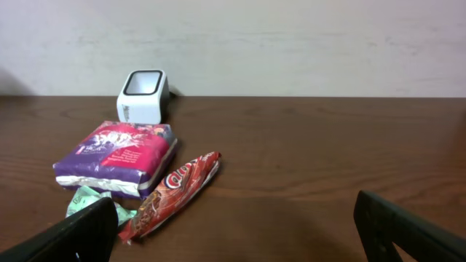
Operator: Could a parallel gripper set to 30 cm close around the snack wrapper at (117,162)? Format: JSON
Robot: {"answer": true}
Operator: In this image, is the red wrapper at (182,184) narrower than 6 cm? Format: JSON
Robot: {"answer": true}
Operator: Give an estimate of the overall length of the red wrapper at (182,184). (in cm) Format: JSON
Robot: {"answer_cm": 15.9}
Operator: Estimate how far from the lens the green packet at (88,196) is. (in cm) Format: JSON
Robot: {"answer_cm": 28.4}
